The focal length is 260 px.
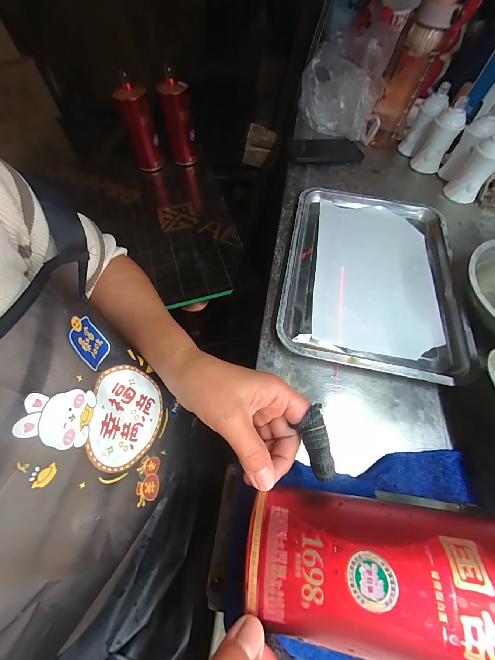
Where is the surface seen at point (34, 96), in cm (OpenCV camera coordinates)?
(-99.2, -108.8, 121.9)

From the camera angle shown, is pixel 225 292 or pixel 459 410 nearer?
pixel 459 410

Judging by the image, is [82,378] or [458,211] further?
[458,211]

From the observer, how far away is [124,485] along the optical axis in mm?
218

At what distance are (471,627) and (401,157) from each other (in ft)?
2.489

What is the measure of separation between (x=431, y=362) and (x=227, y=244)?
476 mm

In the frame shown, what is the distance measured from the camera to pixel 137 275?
12.52 inches

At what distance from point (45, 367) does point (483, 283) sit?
0.551 metres

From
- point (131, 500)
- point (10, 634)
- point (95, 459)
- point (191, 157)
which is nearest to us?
point (10, 634)

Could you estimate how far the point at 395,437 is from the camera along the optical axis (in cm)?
30.8

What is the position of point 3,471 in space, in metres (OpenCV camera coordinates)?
(-0.135, 0.079, 0.145)

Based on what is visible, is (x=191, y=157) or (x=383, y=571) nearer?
(x=383, y=571)

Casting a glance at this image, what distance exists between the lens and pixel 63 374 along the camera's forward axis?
7.17 inches

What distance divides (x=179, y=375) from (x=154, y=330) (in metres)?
0.061

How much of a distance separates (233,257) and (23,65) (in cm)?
150.2

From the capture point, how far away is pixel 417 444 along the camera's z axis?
11.98 inches

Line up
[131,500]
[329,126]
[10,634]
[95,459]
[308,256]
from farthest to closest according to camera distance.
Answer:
1. [329,126]
2. [308,256]
3. [131,500]
4. [95,459]
5. [10,634]

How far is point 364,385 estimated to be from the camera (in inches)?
13.02

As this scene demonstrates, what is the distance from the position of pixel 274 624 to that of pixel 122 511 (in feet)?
0.436

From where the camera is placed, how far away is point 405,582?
5.79 inches

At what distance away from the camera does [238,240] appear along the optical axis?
2.055ft

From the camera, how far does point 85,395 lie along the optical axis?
0.194 metres

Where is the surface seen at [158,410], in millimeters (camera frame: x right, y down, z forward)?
(-89, 80, 262)
